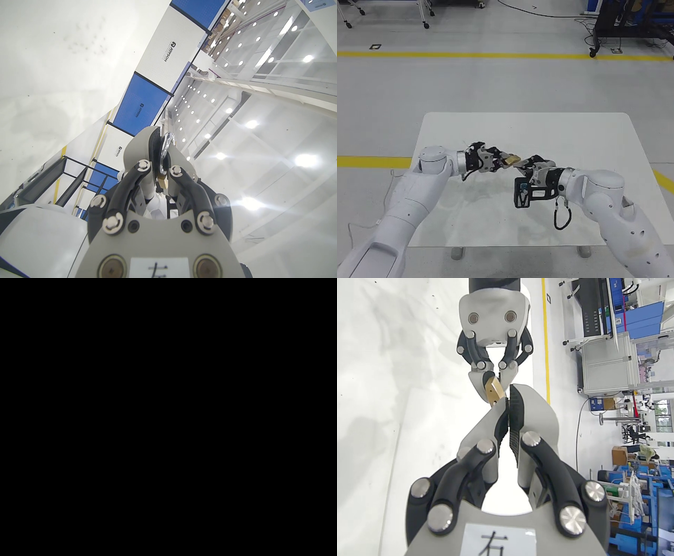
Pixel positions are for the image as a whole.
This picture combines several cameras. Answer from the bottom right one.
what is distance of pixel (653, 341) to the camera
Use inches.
~101.4 in.

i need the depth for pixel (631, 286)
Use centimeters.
~286.0 cm.

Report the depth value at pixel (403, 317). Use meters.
~0.270 m.

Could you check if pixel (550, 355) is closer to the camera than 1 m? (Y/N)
N.

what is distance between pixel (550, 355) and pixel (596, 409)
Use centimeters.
~193.7 cm.

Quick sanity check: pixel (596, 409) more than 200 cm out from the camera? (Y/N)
Y.

